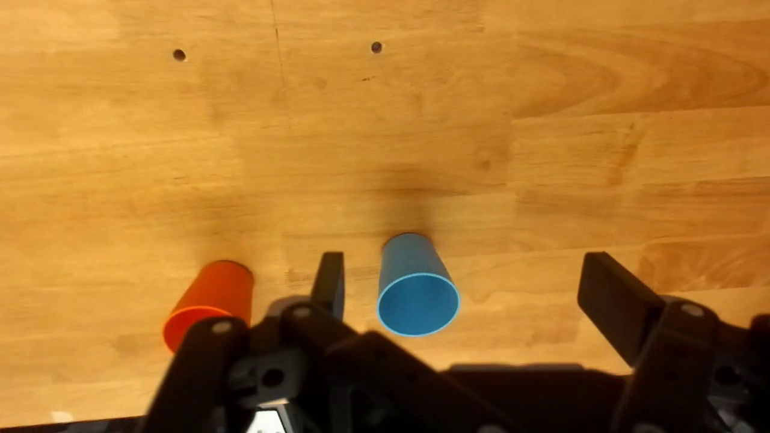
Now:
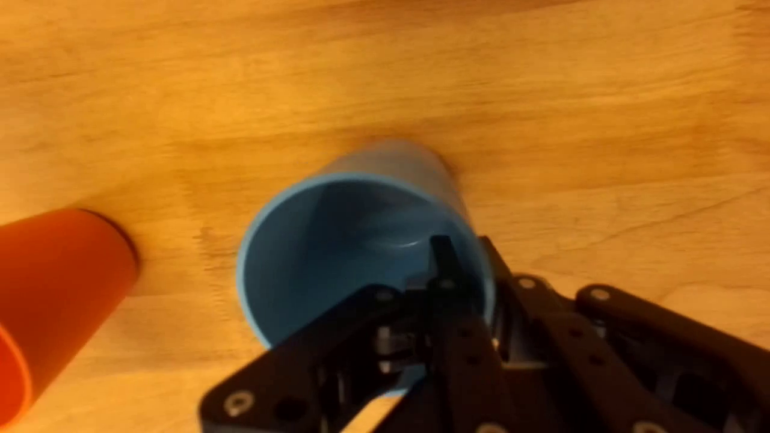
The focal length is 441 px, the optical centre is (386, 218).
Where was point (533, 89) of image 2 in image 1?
[446, 223]
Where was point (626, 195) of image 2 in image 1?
[479, 260]
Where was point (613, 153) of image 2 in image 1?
[475, 245]
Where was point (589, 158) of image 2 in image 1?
[466, 247]
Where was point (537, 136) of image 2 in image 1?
[447, 239]
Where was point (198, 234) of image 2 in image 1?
[290, 272]
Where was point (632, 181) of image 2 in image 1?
[482, 255]
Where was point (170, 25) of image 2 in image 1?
[295, 191]
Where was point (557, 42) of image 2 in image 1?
[456, 208]
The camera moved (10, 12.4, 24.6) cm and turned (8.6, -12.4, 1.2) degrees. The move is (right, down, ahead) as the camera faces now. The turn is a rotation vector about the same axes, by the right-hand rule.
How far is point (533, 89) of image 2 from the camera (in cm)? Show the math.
Match in image 1: (446, 223)
Lens distortion: small
Corrected for the turn = (446, 223) rotated by (-8.6, 12.4, -1.2) degrees = (550, 290)
Disparity in y = 290 - 89 = 201 px
Pixels from centre = 290 - 218 = 72 px
Depth = (focal length * move down - pixels from centre * move ahead) / disparity = (441 * 12.4 - 72 * 24.6) / 201 = (5468.4 - 1771.2) / 201 = 3697.2 / 201 = 18.4 cm
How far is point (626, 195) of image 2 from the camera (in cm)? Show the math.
Match in image 1: (479, 260)
Lens distortion: small
Corrected for the turn = (479, 260) rotated by (-8.6, 12.4, -1.2) degrees = (591, 331)
Disparity in y = 331 - 195 = 136 px
Pixels from centre = 331 - 218 = 113 px
Depth = (focal length * move down - pixels from centre * move ahead) / disparity = (441 * 12.4 - 113 * 24.6) / 136 = (5468.4 - 2779.8) / 136 = 2688.6 / 136 = 19.8 cm
